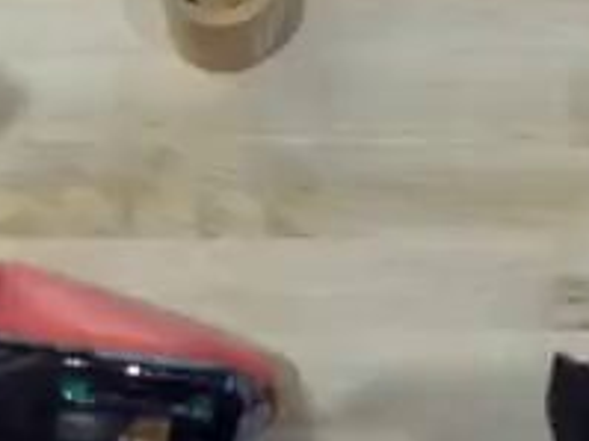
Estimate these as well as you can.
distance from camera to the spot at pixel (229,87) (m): 0.54
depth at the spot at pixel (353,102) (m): 0.54
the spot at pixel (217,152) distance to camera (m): 0.53
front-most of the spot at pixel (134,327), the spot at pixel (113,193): spot at pixel (134,327)
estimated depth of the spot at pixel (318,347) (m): 0.51
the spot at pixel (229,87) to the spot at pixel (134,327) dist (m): 0.14
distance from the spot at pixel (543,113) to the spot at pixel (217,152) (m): 0.16
